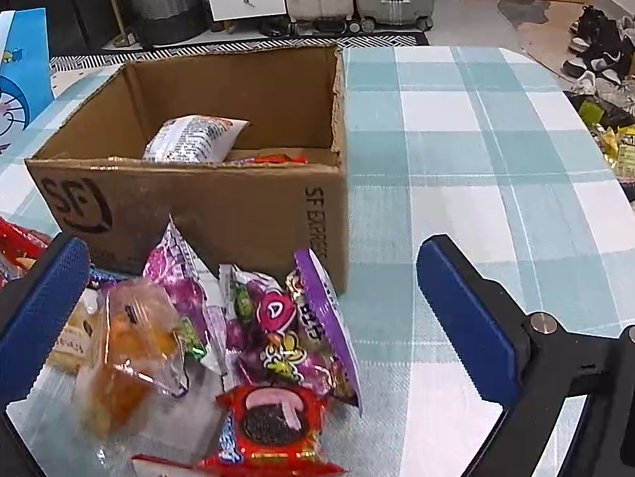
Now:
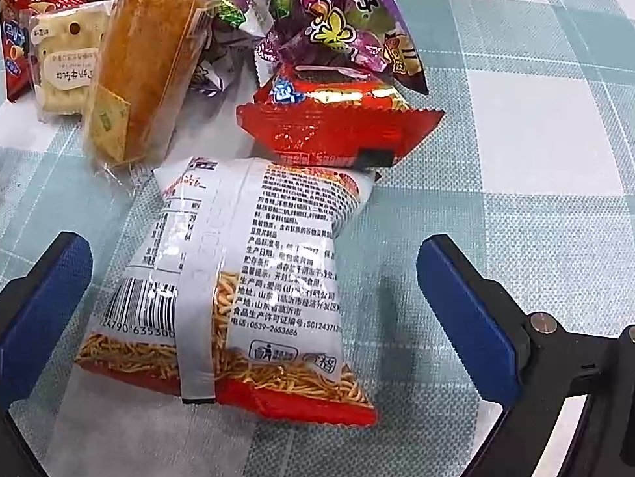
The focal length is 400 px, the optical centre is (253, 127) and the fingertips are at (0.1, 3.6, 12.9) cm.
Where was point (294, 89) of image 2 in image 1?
[236, 449]
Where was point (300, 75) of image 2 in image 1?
[246, 423]
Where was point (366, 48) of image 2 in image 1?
[313, 370]
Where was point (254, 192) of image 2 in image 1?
out of view
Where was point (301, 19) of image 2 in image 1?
[259, 333]
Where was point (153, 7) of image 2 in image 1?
[128, 350]
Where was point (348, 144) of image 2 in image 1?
[279, 474]
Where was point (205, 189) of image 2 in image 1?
out of view
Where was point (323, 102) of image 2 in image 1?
[257, 459]
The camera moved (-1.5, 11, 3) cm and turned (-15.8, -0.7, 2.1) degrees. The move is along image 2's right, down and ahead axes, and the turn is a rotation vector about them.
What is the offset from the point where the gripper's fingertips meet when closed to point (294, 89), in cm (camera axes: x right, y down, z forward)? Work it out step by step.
In image 1: (236, 449)
Lens distortion: too large to triangulate
Depth ≈ 13.4 cm
Right of the camera = (x - centre x) * depth / focal length = (294 - 253) * 13.4 / 400 = 1.4 cm
Down from the camera = (y - centre y) * depth / focal length = (89 - 127) * 13.4 / 400 = -1.3 cm
Offset = (right, down, depth) - fingertips = (1.4, -1.3, 13.4) - (0.1, 3.6, 12.9) = (1.3, -4.9, 0.5) cm
Between the fingers? no
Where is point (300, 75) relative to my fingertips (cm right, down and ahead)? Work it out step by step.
In image 1: (246, 423)
Lens distortion: too large to triangulate
Depth ≈ 14.4 cm
Right of the camera = (x - centre x) * depth / focal length = (300 - 253) * 14.4 / 400 = 1.7 cm
Down from the camera = (y - centre y) * depth / focal length = (75 - 127) * 14.4 / 400 = -1.9 cm
Offset = (right, down, depth) - fingertips = (1.7, -1.9, 14.4) - (0.1, 3.6, 12.9) = (1.6, -5.5, 1.5) cm
Between the fingers? no
